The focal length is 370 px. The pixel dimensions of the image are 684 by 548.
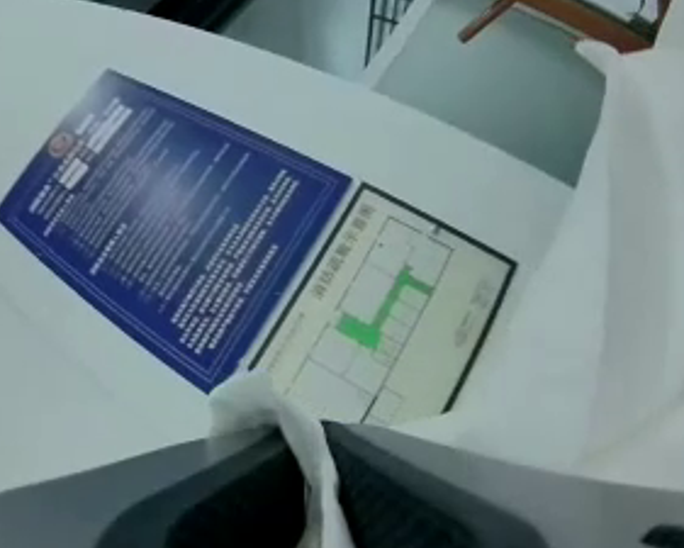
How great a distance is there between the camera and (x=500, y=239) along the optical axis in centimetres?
42.9

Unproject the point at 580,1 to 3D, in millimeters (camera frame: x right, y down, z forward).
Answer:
(308, -332, 353)

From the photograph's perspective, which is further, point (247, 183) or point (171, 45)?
point (171, 45)

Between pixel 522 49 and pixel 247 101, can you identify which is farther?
pixel 522 49

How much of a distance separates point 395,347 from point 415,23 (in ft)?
3.419

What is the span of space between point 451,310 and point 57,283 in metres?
0.491

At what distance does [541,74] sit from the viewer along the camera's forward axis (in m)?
0.954

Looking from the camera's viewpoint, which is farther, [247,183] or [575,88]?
[575,88]

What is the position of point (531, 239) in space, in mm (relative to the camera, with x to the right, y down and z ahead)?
(234, -39, 431)

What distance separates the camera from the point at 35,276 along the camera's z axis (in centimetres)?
40.1

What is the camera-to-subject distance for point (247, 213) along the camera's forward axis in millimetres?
424

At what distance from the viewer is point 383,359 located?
0.395 m

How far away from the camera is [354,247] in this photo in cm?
42.0

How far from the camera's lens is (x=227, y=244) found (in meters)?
0.415

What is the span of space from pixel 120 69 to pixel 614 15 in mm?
717

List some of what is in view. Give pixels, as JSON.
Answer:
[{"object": "cloth", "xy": [320, 541]}]

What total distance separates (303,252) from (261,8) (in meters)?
1.134

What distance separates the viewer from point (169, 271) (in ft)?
1.333
